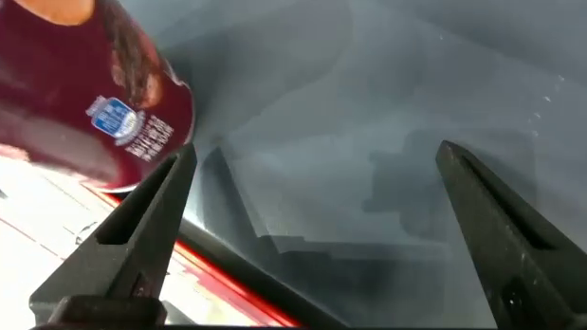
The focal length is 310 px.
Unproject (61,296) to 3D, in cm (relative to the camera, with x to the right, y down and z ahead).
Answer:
(-4.8, 2.7, 6.4)

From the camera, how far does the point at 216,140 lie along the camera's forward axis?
0.474 feet

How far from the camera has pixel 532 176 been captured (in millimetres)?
126

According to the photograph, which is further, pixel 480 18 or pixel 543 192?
pixel 480 18

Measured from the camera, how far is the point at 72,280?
0.068 m

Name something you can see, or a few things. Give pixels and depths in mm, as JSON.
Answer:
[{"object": "maroon can", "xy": [72, 99], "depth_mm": 93}]

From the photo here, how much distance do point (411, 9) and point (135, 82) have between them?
132mm

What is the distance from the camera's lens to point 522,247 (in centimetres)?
7.5

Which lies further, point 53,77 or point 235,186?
point 235,186

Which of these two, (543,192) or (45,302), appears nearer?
(45,302)

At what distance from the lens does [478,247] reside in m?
0.095

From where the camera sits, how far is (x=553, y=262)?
0.071 meters

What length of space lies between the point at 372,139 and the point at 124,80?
3.89 inches

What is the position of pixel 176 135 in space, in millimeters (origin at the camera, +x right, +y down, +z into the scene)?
(-52, -13, 140)

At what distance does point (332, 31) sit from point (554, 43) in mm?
100

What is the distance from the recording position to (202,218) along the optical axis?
135mm

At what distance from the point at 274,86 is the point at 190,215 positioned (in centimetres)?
7.1

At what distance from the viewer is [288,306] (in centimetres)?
12.5
